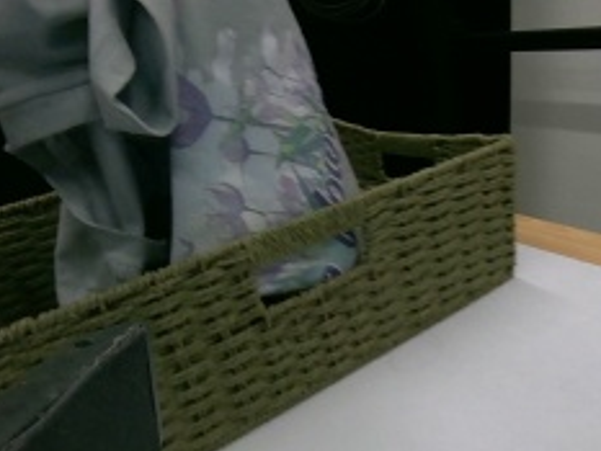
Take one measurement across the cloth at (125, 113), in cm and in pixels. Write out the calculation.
Actual span ≈ 17.3 cm
Edges: (10, 154), (305, 51)
Span in the image = √((305 - 10)² + (154 - 51)²) = 312 px
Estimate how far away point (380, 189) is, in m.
0.36
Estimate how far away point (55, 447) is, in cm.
6.7
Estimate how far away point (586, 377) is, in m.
0.35
